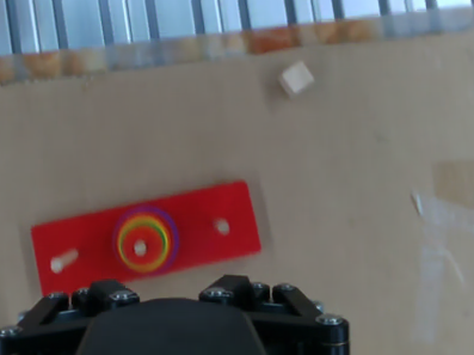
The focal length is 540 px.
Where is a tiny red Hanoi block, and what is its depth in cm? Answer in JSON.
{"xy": [153, 237], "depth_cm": 39.4}
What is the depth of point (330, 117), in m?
0.457
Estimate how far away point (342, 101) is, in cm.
45.8
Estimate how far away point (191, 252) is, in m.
0.438
